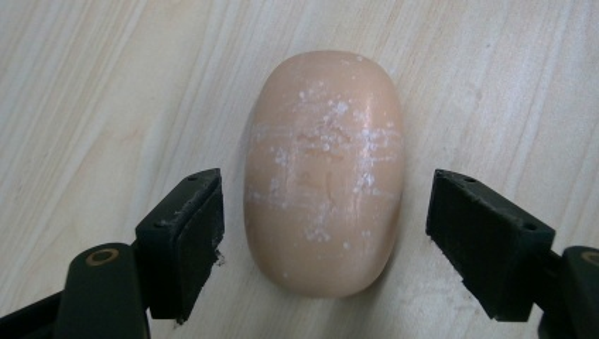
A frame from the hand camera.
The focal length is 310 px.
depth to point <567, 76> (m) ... 0.122
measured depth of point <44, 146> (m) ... 0.145
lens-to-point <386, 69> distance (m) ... 0.131
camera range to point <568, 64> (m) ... 0.123
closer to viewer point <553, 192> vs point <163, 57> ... point <553, 192>
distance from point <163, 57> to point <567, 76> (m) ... 0.174
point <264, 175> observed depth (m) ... 0.106
